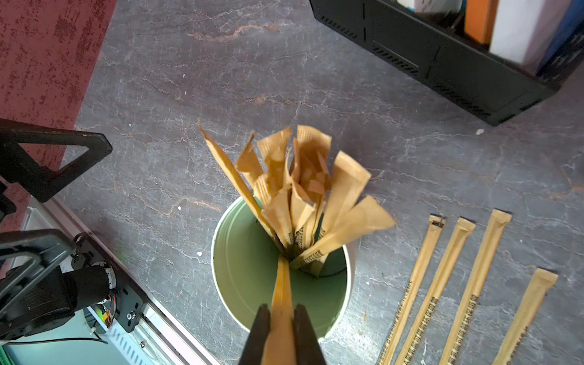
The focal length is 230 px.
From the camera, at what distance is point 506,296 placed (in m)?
0.25

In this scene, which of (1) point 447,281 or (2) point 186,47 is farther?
(2) point 186,47

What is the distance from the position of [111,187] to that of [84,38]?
0.31 m

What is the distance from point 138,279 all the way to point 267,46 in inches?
16.83

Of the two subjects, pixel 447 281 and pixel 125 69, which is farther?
pixel 125 69

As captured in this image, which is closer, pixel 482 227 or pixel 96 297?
pixel 482 227

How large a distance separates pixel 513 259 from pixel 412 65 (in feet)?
0.71

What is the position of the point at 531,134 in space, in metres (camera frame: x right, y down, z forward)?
(0.244, -0.046, 0.248)

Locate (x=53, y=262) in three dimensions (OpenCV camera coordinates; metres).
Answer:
(-0.124, 0.039, 0.116)

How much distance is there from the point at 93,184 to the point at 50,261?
0.44m

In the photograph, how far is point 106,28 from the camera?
1.687 feet

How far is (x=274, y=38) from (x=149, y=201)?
12.91 inches

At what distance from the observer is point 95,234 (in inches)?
17.77

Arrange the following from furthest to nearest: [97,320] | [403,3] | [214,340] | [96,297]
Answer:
[97,320], [96,297], [214,340], [403,3]

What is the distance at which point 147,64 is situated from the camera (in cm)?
42.7

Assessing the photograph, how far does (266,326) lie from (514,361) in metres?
0.31

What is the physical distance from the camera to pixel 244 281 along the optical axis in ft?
0.66

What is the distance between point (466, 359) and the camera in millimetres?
254

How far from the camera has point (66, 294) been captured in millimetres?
339

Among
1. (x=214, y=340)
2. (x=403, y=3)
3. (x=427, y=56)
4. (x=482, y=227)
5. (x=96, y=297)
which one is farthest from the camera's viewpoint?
(x=96, y=297)

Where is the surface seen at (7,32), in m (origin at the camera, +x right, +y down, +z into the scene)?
(-0.502, -0.245, 0.399)

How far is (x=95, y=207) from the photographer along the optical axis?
45.5 centimetres

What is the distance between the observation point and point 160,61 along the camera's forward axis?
0.42 m
